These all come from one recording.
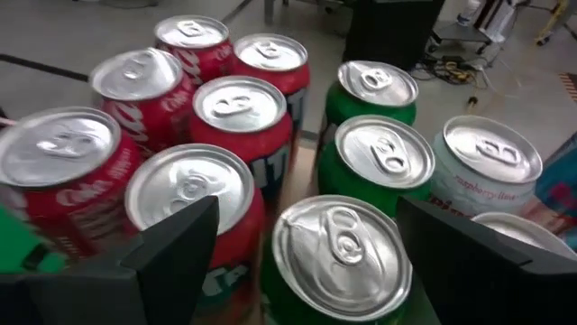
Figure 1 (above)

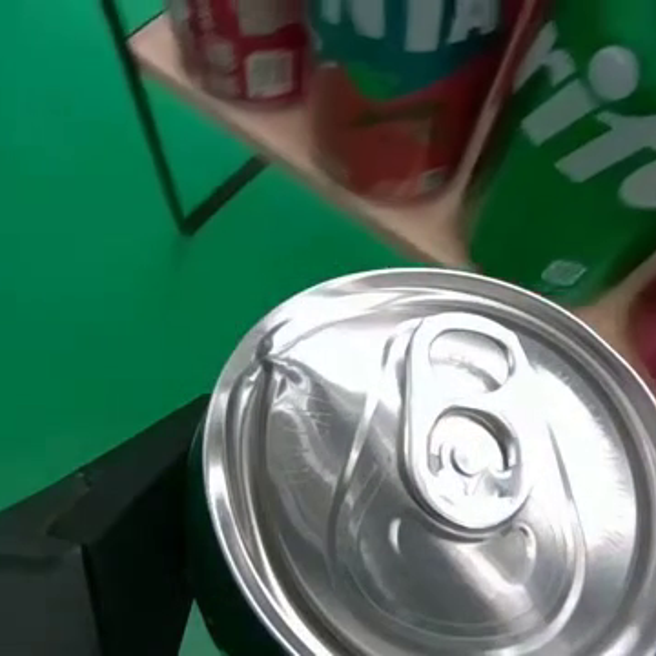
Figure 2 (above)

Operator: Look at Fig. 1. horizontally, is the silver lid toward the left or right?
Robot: right
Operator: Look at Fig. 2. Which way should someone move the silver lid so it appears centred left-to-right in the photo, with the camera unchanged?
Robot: left
